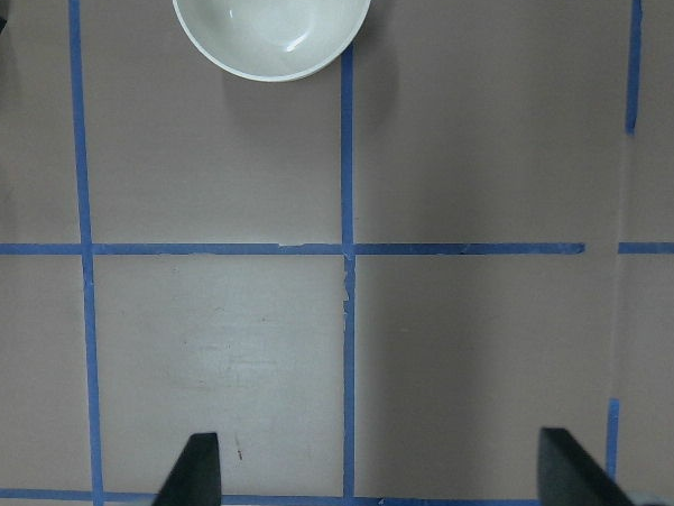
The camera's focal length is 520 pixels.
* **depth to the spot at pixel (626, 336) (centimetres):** 46.4
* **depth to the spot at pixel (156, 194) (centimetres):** 46.8
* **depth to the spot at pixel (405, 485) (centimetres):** 48.4
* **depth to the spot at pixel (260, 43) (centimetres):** 45.0
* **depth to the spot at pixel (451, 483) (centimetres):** 48.2
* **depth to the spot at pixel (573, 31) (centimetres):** 44.2
